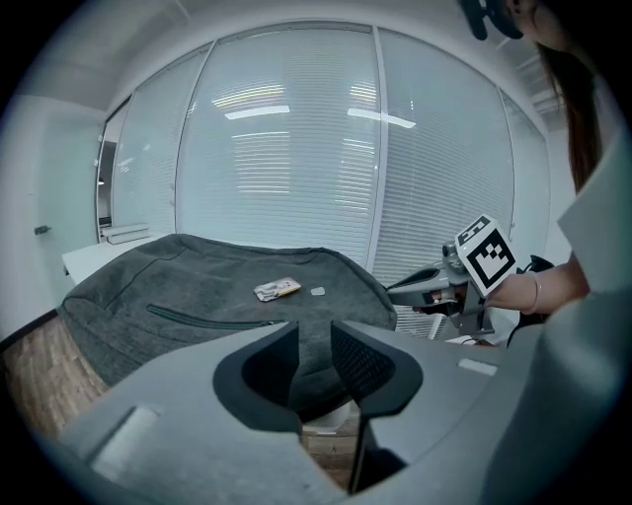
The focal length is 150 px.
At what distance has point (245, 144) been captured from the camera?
59.7cm

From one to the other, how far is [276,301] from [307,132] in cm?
72.2

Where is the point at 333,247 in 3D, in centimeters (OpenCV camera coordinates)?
(8.1, -1.7, 69.8)

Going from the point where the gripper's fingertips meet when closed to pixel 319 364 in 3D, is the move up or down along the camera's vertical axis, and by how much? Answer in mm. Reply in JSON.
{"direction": "down", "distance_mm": 54}

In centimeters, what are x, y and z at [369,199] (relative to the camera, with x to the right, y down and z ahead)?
(24.6, -23.5, 64.3)

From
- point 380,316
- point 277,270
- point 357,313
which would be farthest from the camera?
point 277,270

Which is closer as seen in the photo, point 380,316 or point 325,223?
point 380,316

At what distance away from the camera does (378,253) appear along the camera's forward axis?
69.4 cm

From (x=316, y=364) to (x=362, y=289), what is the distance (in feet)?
0.451

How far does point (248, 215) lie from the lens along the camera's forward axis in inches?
26.70

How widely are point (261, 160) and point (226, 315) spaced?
2.286ft

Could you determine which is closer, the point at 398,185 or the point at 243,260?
the point at 243,260

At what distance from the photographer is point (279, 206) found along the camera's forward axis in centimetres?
66.4

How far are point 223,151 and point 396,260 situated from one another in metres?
1.044

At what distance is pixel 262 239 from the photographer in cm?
70.3

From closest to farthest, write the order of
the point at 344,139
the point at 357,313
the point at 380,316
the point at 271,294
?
the point at 380,316, the point at 357,313, the point at 271,294, the point at 344,139

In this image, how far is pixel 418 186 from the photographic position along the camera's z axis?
613mm

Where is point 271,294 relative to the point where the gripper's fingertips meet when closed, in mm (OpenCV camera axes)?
(-75, 12, 102)

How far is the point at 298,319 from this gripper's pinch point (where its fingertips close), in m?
0.086

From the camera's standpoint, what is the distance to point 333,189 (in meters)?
0.639

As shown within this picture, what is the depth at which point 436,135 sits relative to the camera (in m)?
0.538

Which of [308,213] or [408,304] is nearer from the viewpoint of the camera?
[408,304]

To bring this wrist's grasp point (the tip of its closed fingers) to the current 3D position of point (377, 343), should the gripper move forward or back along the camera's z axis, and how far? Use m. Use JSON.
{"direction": "back", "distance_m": 0.040}

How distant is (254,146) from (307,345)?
2.657 ft

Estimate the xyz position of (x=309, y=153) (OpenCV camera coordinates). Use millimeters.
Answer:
(-30, -442, 604)

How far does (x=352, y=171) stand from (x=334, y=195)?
0.462 ft

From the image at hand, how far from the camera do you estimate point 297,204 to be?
2.162 feet
